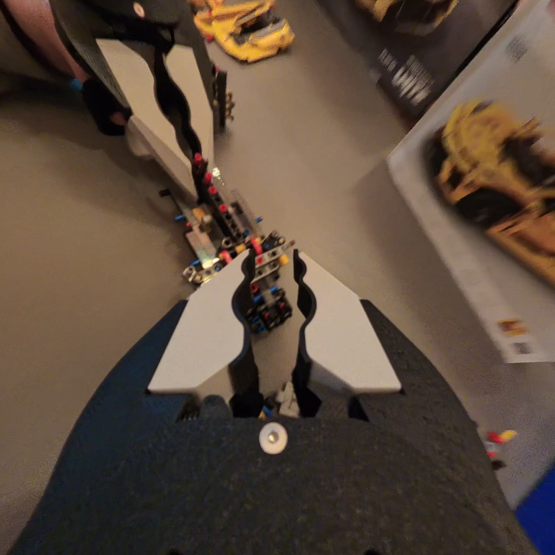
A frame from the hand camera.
Between the dark box at (x=405, y=75) and the black beam at (x=216, y=198), the distance is three hundred twenty-five millimetres.
As for the dark box at (x=405, y=75) and the black beam at (x=216, y=198), the farther away is the dark box.
Of the surface at (x=164, y=218) and the surface at (x=326, y=9), the more remote from the camera is the surface at (x=326, y=9).
Relative to the camera, the surface at (x=396, y=239) sits at a depth of two hundred sixty-four millimetres.
From the viewpoint of this photo, the surface at (x=316, y=449) is forty-eight millimetres away.
The distance between the lens and the surface at (x=182, y=552) is thirty-seven millimetres.
Relative to the camera, the surface at (x=312, y=179) sits at a depth of two hundred sixty-five millimetres.
